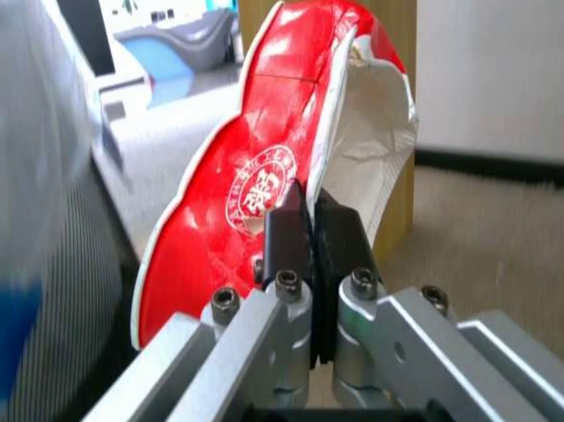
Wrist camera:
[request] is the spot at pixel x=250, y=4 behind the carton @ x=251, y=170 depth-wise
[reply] yes
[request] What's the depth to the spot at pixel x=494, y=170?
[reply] 810 mm
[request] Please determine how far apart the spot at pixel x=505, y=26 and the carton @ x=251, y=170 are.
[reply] 845 mm
